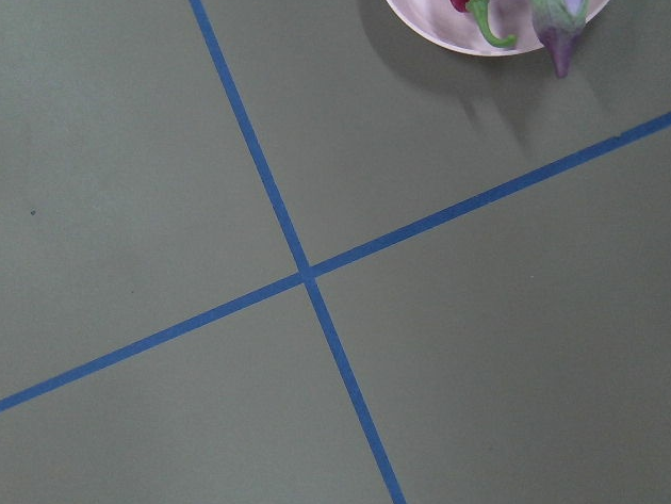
[request] Tell me how far into the scene the surface at (x=72, y=228) sits, measured from the camera. Use centimetres. Just the number.
[reply] 45.5
[request] What is the true 3D distance from the surface at (x=149, y=325) to the surface at (x=226, y=83) in centimetres? Just the number.
[reply] 22.4
[request] How far does the surface at (x=500, y=199) lie from the point of view of this shot in centimetres? Just the number.
[reply] 39.6
[request] What's the distance to the surface at (x=149, y=325) from the camera position in centimetres? Just the number.
[reply] 44.0
[request] What's the depth of the surface at (x=578, y=477) in this frame in centimetres? Just the number.
[reply] 38.2
[request] Given 20 centimeters, is the surface at (x=269, y=160) nearer the camera than that?
[reply] No.
[request] What's the camera's distance to the surface at (x=226, y=83) in centimetres? Just the number.
[reply] 43.4
[request] How far away from the viewer does the surface at (x=485, y=357) sit in centimetres? Just the number.
[reply] 39.5
